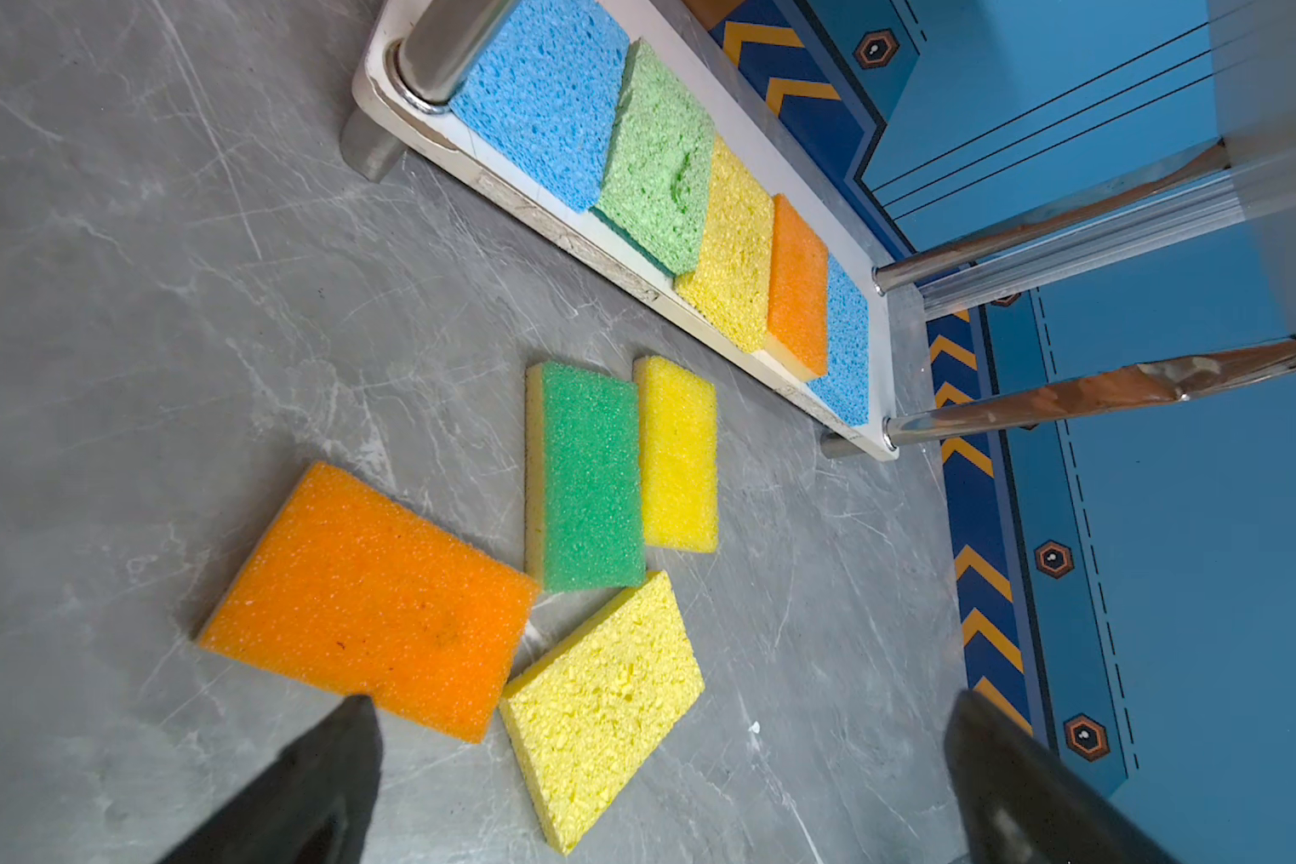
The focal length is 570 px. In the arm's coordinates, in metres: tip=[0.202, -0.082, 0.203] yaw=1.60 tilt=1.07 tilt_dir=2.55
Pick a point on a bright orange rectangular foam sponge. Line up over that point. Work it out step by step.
Bright orange rectangular foam sponge: at (366, 605)
Spot straight below the gripper: (306, 667)
Gap right in the picture ≈ 0.018 m
Gap up in the picture ≈ 0.020 m
Picture right, in the arm's axes = (cos(yaw), sin(yaw)) = (cos(1.60), sin(1.60)) = (-0.029, 1.000)
Picture up, in the arm's axes = (-sin(yaw), cos(yaw)) = (-1.000, -0.029)
Move = gap right × picture right + gap up × picture up = 0.018 × (-0.029, 1.000) + 0.020 × (-1.000, -0.029) = (-0.021, 0.017) m
New position = tip + move = (0.202, -0.082) + (-0.021, 0.017) = (0.181, -0.065) m
Distance to move = √((-0.021)² + 0.017²) = 0.027 m
Lined up to begin with (within 0.02 m)? 0.027 ≥ 0.02, so no
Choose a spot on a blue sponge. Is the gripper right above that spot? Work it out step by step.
Blue sponge: at (842, 385)
Spot straight below the gripper: (306, 667)
Gap right in the picture ≈ 0.325 m
Gap up in the picture ≈ 0.173 m
Picture right, in the arm's axes = (cos(yaw), sin(yaw)) = (cos(1.60), sin(1.60)) = (-0.029, 1.000)
Picture up, in the arm's axes = (-sin(yaw), cos(yaw)) = (-1.000, -0.029)
Move = gap right × picture right + gap up × picture up = 0.325 × (-0.029, 1.000) + 0.173 × (-1.000, -0.029) = (-0.182, 0.320) m
New position = tip + move = (0.202, -0.082) + (-0.182, 0.320) = (0.020, 0.238) m
Distance to move = √((-0.182)² + 0.320²) = 0.368 m
Lined up (within 0.02 m)? 0.368 ≥ 0.02, so no
